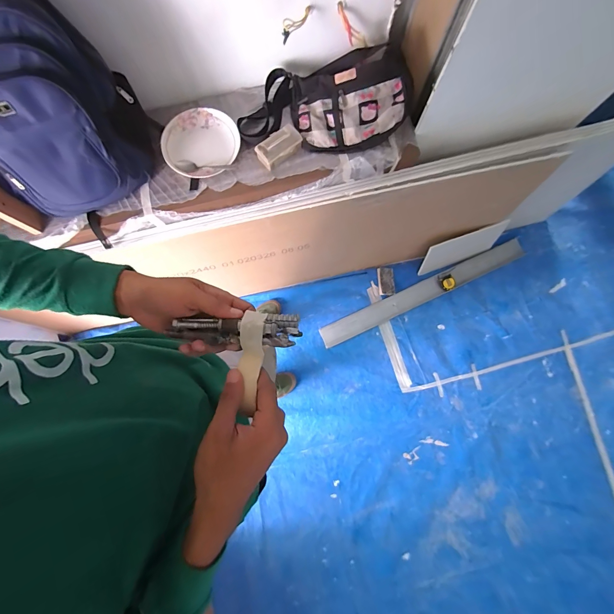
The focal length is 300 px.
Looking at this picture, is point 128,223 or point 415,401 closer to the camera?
point 128,223

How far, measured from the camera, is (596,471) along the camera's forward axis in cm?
138.5

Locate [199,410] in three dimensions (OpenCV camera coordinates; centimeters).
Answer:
(-13.3, 12.9, 37.9)

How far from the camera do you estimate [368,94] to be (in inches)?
32.70

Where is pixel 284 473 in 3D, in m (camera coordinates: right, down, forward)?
(-0.106, 0.777, 1.419)

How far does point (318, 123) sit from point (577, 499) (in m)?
1.836

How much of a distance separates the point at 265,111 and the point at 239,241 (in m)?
0.403

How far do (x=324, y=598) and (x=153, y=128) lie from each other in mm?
1843

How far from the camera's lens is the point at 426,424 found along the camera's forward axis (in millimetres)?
1397

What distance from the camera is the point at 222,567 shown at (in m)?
1.327

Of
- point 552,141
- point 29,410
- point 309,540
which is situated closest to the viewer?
point 29,410

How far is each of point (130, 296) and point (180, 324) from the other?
59 millimetres

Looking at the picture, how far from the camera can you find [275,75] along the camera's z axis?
0.896 metres

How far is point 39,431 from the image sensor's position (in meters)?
0.240

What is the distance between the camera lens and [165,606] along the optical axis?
0.270m

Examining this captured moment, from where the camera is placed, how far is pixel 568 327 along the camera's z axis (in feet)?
4.834

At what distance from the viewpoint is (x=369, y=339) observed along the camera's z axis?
146.3cm

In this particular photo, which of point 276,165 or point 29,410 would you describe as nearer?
point 29,410

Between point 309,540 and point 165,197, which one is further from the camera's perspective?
point 309,540

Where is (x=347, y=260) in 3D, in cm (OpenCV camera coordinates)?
(18.6, -21.0, 138.7)

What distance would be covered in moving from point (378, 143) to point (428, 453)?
1279 mm

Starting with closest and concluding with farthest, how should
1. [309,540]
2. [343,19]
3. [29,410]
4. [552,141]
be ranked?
[29,410]
[343,19]
[552,141]
[309,540]

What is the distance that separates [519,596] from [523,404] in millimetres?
767
